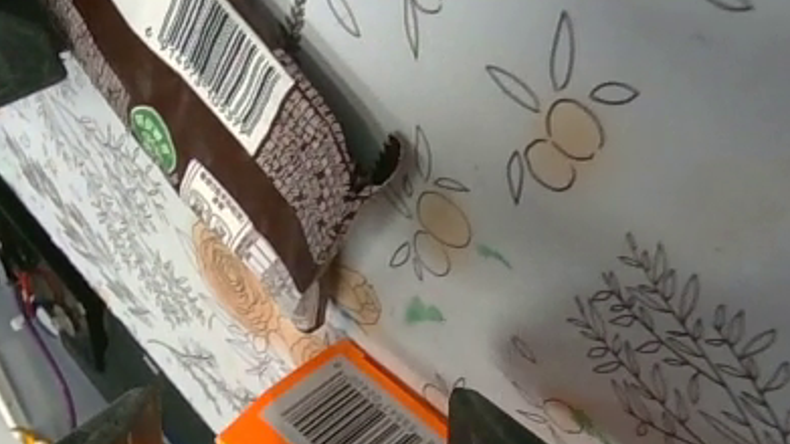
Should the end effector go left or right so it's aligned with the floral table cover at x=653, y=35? Right.
